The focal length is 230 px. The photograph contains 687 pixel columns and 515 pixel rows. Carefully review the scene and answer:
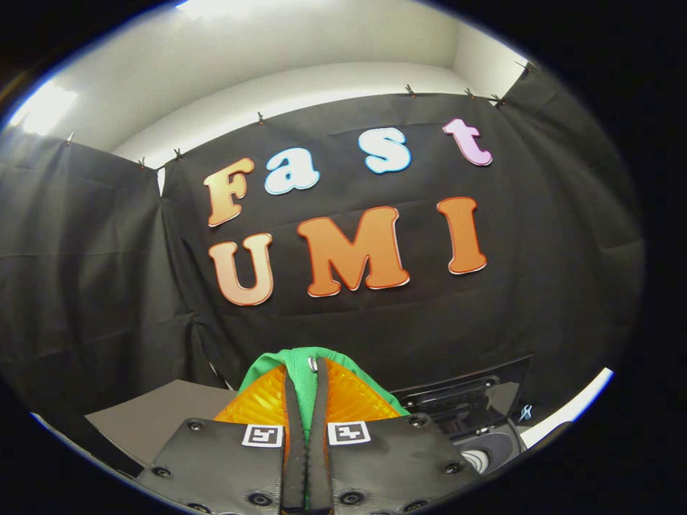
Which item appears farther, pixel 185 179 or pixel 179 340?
pixel 185 179

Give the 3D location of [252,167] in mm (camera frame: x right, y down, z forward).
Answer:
(-436, -523, 1029)

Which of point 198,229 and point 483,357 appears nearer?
point 483,357

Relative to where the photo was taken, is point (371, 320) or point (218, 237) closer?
point (371, 320)

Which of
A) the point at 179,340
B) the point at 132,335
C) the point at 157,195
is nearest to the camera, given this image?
the point at 132,335

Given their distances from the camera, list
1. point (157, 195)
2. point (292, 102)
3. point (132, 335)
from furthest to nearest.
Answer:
1. point (292, 102)
2. point (157, 195)
3. point (132, 335)

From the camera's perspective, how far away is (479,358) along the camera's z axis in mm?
776

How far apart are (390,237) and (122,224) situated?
122.8cm

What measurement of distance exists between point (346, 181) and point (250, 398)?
0.967m

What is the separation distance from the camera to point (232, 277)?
0.983 metres

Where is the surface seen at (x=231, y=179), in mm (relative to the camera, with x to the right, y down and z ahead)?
(-556, -473, 1045)

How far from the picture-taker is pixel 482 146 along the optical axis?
87.6cm

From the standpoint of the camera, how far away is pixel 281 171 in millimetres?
999

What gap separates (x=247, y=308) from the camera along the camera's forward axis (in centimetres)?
97.3

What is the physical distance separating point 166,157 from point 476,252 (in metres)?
2.027

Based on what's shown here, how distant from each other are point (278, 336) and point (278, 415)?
3.149 feet

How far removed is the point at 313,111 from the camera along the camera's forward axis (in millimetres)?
1039

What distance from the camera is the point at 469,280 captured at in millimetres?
818

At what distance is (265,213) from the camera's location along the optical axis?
3.216 feet

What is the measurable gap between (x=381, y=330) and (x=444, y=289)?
0.977 feet

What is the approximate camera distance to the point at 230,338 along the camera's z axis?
1019 mm

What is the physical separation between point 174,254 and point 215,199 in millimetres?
400

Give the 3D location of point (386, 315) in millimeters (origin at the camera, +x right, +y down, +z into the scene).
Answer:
(170, 251, 860)
